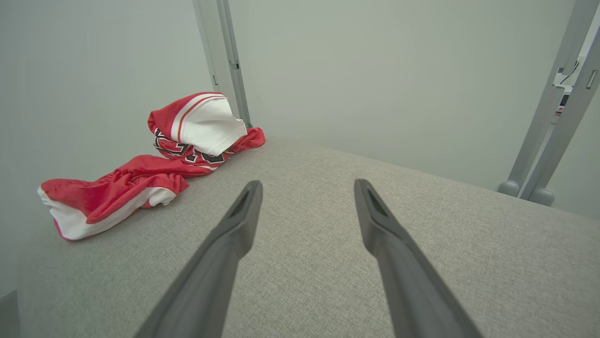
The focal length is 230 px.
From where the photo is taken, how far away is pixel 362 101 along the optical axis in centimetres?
70.3

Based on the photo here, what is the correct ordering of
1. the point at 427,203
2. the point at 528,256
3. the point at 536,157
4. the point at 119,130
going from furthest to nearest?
the point at 119,130
the point at 536,157
the point at 427,203
the point at 528,256

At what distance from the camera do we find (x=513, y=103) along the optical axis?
48.9cm

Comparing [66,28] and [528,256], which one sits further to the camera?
[66,28]

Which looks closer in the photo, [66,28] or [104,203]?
[104,203]

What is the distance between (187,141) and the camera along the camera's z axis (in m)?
0.384

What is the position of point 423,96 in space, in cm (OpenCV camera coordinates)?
(32.1, -18.8, 59.5)

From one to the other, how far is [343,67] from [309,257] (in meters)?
0.617

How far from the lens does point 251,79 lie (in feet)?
3.114

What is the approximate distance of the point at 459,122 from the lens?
22.47 inches

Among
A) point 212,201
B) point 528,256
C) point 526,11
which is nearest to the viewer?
point 528,256

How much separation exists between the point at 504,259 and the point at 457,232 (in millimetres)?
46

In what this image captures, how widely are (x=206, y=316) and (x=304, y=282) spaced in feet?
0.566

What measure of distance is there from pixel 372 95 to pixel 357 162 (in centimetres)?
34.4

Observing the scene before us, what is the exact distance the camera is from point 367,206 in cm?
8.9

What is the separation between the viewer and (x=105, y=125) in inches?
25.83

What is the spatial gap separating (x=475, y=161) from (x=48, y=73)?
3.588 ft

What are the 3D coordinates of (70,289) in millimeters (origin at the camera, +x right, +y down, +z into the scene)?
(-254, 134, 242)

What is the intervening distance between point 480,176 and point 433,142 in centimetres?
14.3

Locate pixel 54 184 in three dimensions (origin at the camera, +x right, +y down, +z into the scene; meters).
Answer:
(-0.342, 0.022, 0.307)

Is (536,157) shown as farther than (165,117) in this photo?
Yes

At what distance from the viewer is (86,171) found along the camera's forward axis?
644 millimetres

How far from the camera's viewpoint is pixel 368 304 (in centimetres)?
19.0
